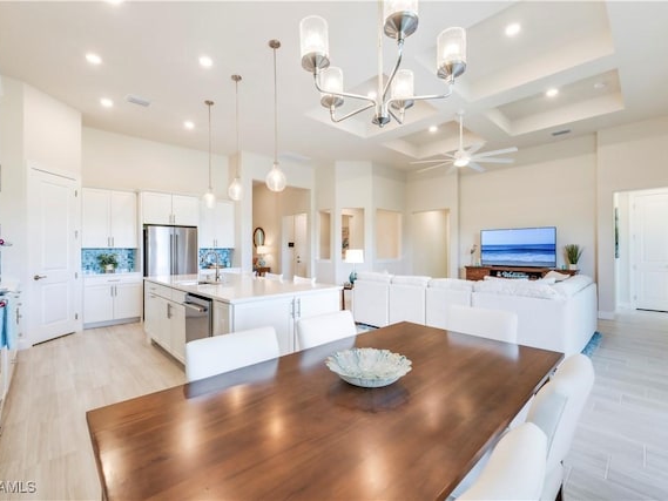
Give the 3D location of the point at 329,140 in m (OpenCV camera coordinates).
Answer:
(-0.09, -2.11, 6.02)

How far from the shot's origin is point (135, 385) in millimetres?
2905

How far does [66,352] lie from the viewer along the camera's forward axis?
149 inches

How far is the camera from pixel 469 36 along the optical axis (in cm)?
355

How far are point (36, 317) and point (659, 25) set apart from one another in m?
7.52

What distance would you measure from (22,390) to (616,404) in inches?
202

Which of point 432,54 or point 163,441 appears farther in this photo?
point 432,54

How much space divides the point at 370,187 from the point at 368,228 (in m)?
0.99

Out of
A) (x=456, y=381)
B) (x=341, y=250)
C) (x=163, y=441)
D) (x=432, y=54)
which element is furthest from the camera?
(x=341, y=250)

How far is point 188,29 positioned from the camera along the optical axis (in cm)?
300

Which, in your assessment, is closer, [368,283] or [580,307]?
[580,307]

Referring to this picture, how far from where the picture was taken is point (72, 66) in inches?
140

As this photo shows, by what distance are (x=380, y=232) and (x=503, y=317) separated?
7.18 m

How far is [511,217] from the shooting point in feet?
22.8

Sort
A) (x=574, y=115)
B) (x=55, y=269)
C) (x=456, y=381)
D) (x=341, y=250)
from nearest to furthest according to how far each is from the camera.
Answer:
1. (x=456, y=381)
2. (x=55, y=269)
3. (x=574, y=115)
4. (x=341, y=250)

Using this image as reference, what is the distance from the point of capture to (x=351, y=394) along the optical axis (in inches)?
46.6

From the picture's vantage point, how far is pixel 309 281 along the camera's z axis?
365 cm

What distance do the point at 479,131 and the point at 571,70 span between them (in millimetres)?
2033

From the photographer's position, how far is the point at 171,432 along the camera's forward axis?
3.03ft

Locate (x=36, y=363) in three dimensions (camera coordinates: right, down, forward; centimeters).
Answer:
(-327, 124, 343)

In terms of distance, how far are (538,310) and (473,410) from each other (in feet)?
9.50

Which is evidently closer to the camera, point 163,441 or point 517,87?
point 163,441

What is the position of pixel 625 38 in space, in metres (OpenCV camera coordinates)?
(2.86, -2.09, 3.14)
